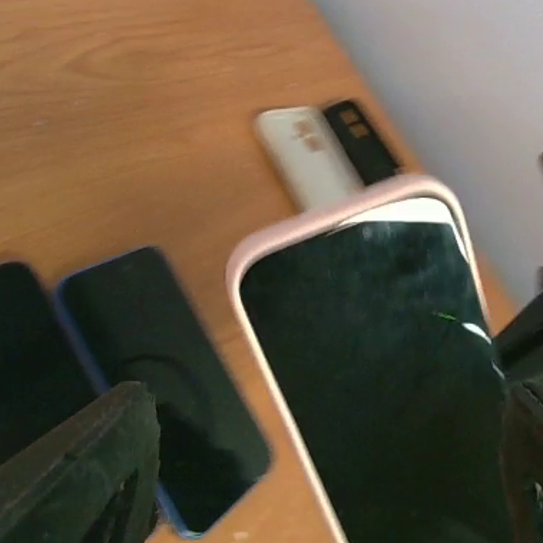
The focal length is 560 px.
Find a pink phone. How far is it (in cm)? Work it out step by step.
Position in the image: (357, 295)
Edges: (280, 407), (495, 354)
Size in pixels = sqrt((495 - 280)**2 + (407 - 354)**2) = 221 px
True size ~ 7.1 cm
Distance from the camera = focal length * true size / size in pixels = 560 * 7.1 / 221 = 18.0 cm
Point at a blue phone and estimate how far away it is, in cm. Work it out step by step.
Position in the image: (128, 313)
Edges: (100, 264), (231, 508)
Size in pixels = sqrt((231 - 100)**2 + (508 - 264)**2) = 277 px
True size ~ 14.3 cm
Distance from the camera = focal length * true size / size in pixels = 560 * 14.3 / 277 = 28.9 cm
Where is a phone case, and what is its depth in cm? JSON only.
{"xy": [300, 141], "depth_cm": 48.9}
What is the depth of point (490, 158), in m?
0.65
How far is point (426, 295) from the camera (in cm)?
17.4
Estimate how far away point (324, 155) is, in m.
0.51
